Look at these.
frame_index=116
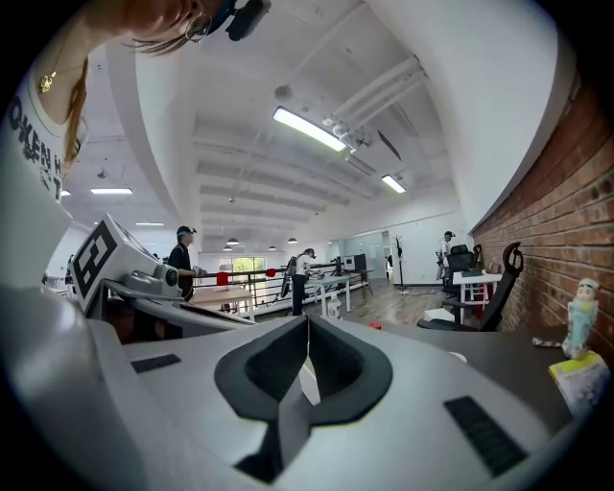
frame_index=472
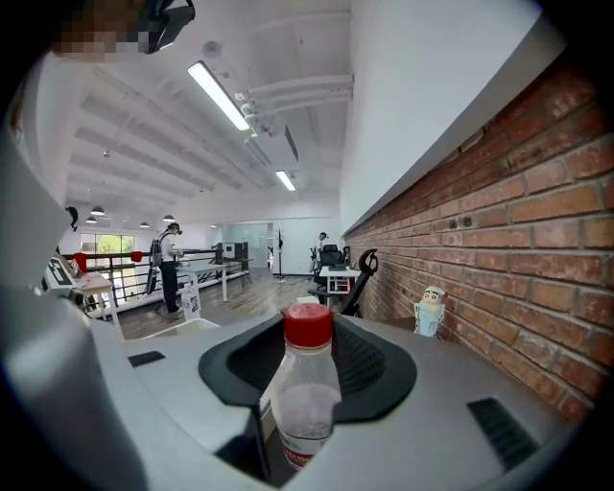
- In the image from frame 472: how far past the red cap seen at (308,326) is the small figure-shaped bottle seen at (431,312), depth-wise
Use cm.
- Something like 29 cm.
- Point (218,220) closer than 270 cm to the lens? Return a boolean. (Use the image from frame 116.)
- False
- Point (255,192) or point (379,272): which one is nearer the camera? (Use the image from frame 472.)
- Point (379,272) is closest.
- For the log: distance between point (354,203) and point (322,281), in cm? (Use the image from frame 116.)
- Around 424 cm.
